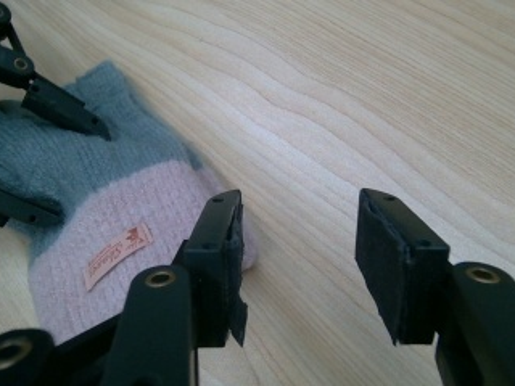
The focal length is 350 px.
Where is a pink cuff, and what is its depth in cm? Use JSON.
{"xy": [116, 258], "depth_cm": 14.6}
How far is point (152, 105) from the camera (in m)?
0.205
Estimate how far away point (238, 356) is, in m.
0.149
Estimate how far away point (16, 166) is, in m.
0.174
